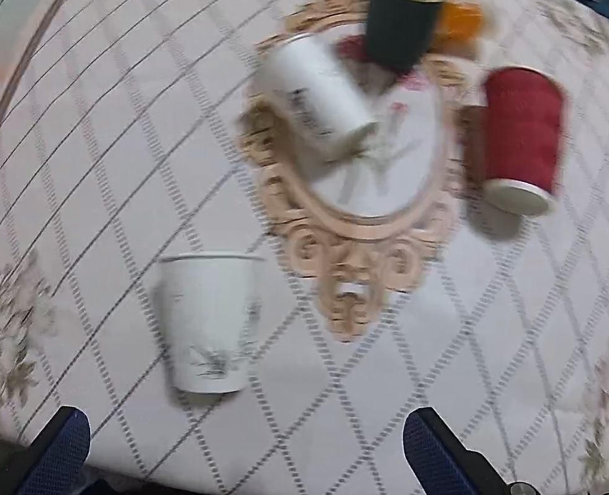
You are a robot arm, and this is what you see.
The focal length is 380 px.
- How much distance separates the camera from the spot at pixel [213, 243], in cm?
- 29.2 cm.
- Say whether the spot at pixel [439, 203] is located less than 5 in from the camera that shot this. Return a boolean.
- False
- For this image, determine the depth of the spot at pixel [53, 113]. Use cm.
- 31.9 cm.
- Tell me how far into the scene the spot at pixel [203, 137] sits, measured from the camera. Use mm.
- 312 mm.
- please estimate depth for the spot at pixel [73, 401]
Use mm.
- 259 mm.
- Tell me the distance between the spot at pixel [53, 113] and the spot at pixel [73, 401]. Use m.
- 0.292 m.
